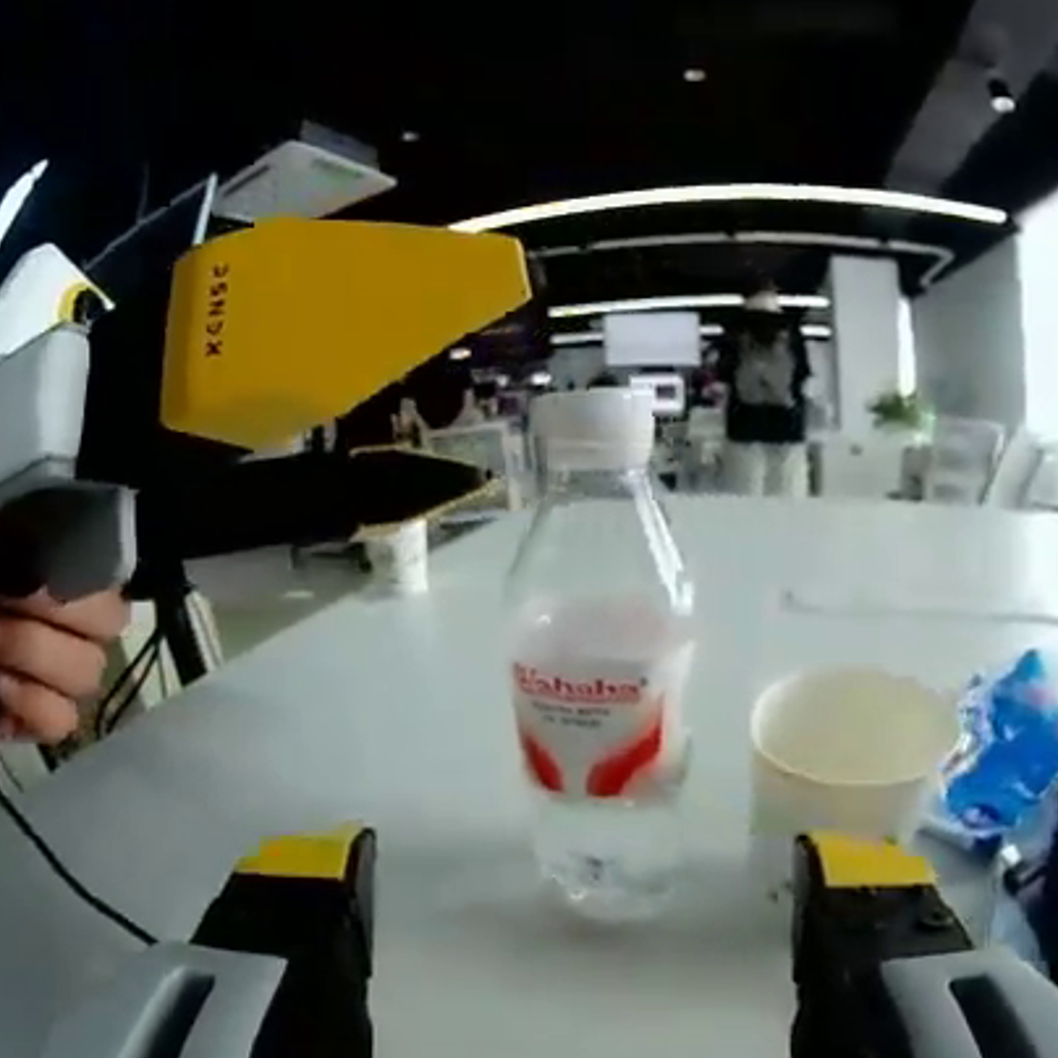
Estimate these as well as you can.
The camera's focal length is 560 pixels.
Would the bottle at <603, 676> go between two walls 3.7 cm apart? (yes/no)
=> No
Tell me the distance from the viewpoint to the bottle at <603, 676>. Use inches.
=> It's roughly 5.5 in from the lens.
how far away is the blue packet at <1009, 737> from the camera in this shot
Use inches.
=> It's 8.1 in away.
